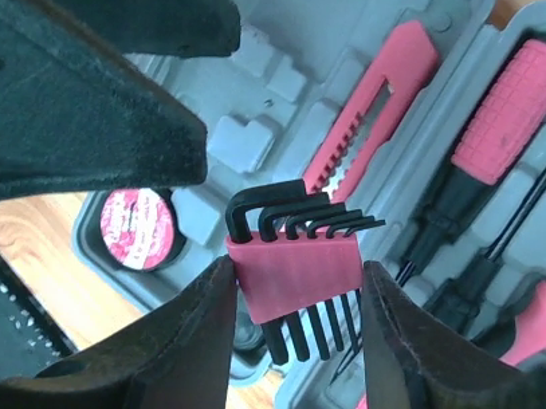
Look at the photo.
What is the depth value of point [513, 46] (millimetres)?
Depth: 181 millimetres.

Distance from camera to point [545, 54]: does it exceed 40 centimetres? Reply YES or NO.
NO

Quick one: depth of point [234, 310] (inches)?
Approximately 5 inches.

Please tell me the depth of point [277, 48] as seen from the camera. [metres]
Looks like 0.24 metres.

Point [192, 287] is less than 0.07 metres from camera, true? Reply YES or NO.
NO

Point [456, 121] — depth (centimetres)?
I'd estimate 19 centimetres.

